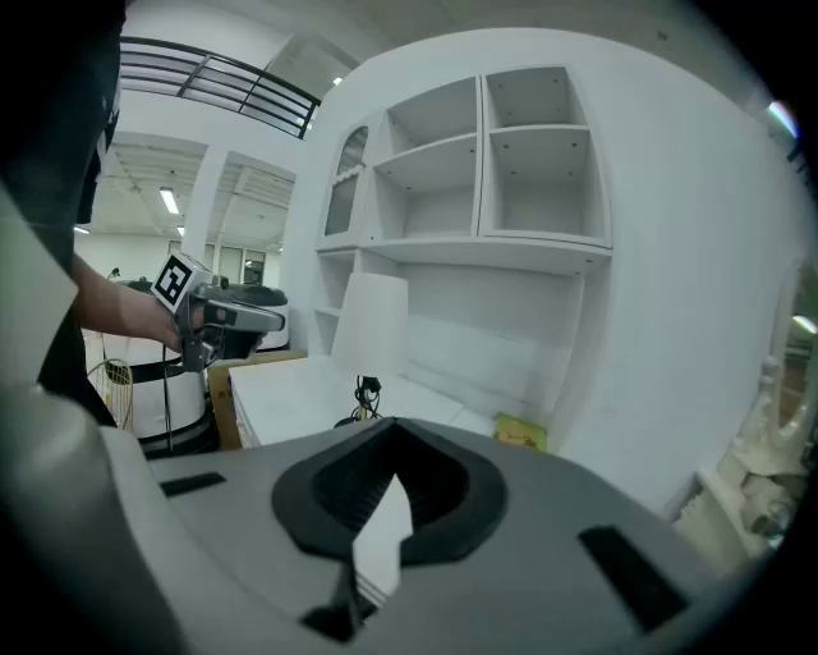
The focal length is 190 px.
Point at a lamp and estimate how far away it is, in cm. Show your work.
Location: (372, 328)
Opposite edges: (333, 347), (404, 351)
Apparent span = sqrt((404 - 333)**2 + (351 - 347)**2) = 71 px
True span ~ 13.3 cm
Depth = focal length * true span / apparent span = 190 * 13.3 / 71 = 35.6 cm
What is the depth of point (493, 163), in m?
0.404
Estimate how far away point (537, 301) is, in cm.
55.0
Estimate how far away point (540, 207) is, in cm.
50.6
